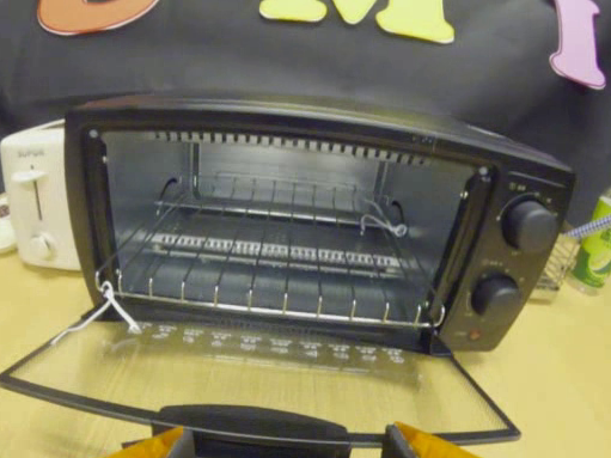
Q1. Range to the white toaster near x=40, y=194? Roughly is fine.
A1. 29 centimeters.

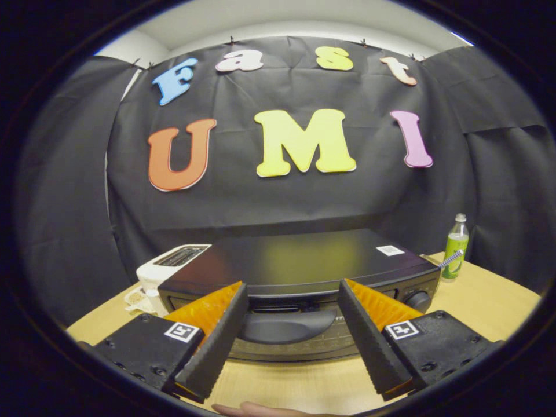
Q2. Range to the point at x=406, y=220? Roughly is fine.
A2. 60 centimeters.

